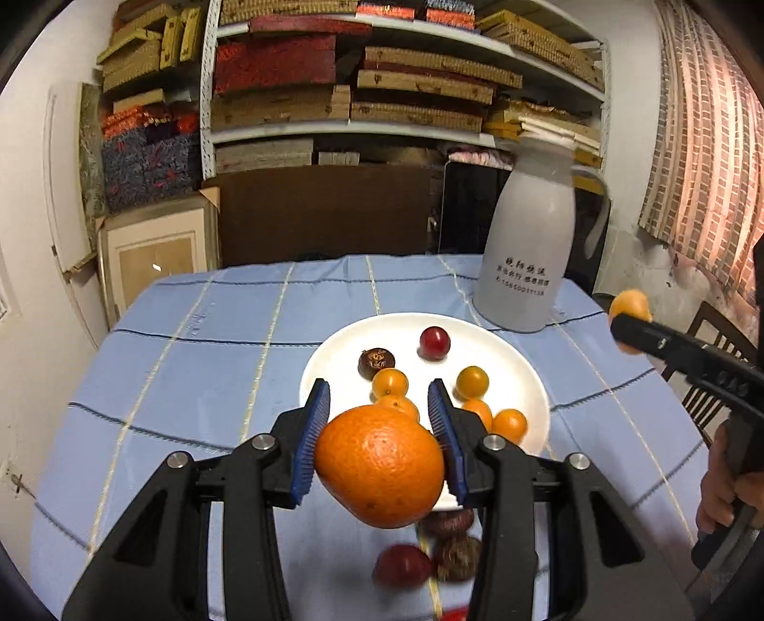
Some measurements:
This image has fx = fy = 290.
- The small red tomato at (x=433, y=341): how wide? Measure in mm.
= 37
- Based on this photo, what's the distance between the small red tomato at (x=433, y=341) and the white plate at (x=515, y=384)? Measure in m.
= 0.112
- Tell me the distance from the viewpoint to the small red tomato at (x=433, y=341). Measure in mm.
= 341
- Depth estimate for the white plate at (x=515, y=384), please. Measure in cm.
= 30.9
